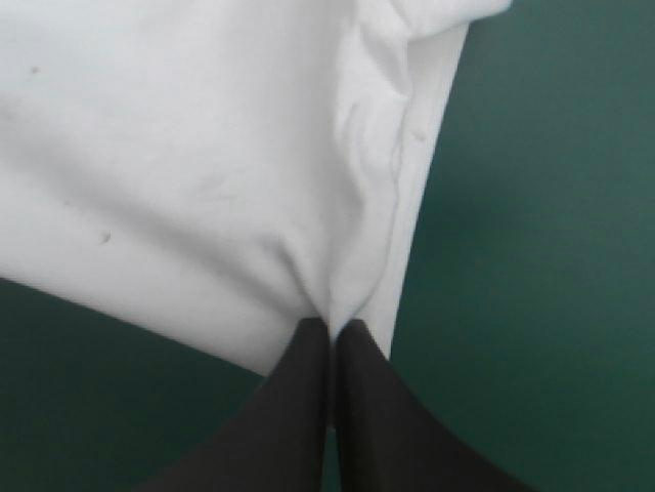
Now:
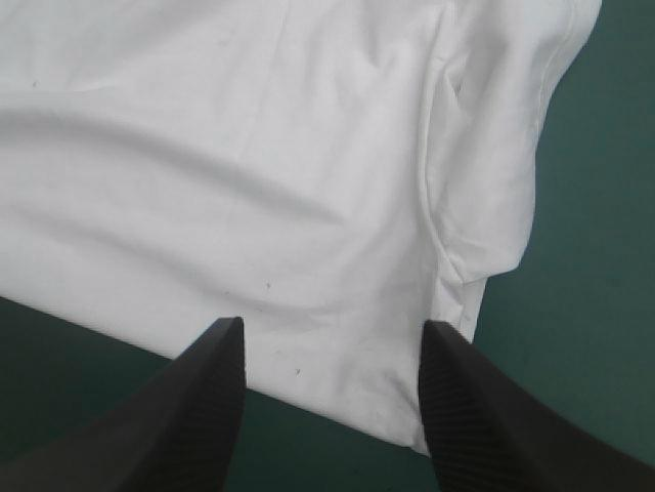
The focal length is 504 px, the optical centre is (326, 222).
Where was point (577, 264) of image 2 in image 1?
[515, 251]
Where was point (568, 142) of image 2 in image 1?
[523, 43]
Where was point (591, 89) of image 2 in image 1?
out of view
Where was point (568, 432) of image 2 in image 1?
on the gripper
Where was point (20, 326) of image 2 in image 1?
out of view
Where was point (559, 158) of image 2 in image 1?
[504, 72]
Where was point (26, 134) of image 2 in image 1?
out of view
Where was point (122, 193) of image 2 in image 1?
out of view
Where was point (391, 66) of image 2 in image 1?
out of view
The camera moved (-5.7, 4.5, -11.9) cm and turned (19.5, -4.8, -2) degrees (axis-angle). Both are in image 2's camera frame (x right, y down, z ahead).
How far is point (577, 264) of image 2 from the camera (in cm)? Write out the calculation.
Match in image 1: (515, 251)
Lens distortion: small
Without the rotation = (515, 251) rotated by (-19.5, 4.8, 2) degrees = (580, 447)
Shift in y = 447 - 264 = 183 px
Pixels from centre = 447 - 222 = 225 px
Depth = (focal length * move down - pixels from centre * move ahead) / shift = (504 * 4.5 - 225 * (-11.9)) / 183 = (2268 - (-2677.5)) / 183 = 4945.5 / 183 = 27.0 cm
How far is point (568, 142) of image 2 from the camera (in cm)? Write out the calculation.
Match in image 1: (523, 43)
Lens distortion: small
Without the rotation = (523, 43) rotated by (-19.5, 4.8, 2) degrees = (564, 226)
Shift in y = 226 - 142 = 84 px
Pixels from centre = 226 - 222 = 4 px
Depth = (focal length * move down - pixels from centre * move ahead) / shift = (504 * 4.5 - 4 * (-11.9)) / 84 = (2268 - (-47.6)) / 84 = 2315.6 / 84 = 27.6 cm
